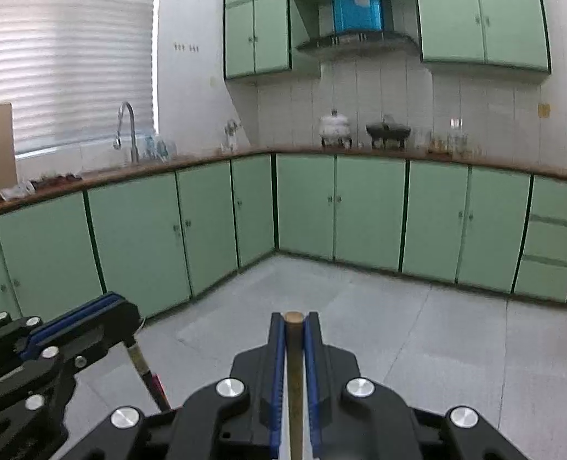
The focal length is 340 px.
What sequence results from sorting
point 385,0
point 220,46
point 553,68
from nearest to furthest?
point 553,68 → point 385,0 → point 220,46

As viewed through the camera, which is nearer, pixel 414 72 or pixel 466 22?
pixel 466 22

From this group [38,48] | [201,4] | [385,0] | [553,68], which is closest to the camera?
[38,48]

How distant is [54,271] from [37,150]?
770 millimetres

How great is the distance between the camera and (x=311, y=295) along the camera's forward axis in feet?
6.140

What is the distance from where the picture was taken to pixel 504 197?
4.913ft

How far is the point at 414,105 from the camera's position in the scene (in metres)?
2.105

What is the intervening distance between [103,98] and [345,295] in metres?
1.842

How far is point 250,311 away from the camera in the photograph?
172.3cm

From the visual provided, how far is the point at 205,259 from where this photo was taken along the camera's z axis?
1847 mm

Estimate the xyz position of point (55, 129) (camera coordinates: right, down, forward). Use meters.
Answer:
(-1.259, -0.565, 1.496)

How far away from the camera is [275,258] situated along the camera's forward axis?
2.396m

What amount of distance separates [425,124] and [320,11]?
121.8 cm

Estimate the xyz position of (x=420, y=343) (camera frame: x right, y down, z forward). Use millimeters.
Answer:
(613, 506, 1362)

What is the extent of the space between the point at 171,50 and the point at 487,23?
1998mm

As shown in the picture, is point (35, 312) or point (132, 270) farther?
point (132, 270)

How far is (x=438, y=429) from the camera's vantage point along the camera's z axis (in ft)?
0.220

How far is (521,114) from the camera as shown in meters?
1.695

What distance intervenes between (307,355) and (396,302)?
1770mm

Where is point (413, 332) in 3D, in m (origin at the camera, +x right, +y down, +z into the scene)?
(0.611, 0.478, 1.455)

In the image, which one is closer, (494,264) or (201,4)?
(494,264)

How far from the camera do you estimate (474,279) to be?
5.603 feet

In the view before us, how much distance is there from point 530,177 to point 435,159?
21.30 inches
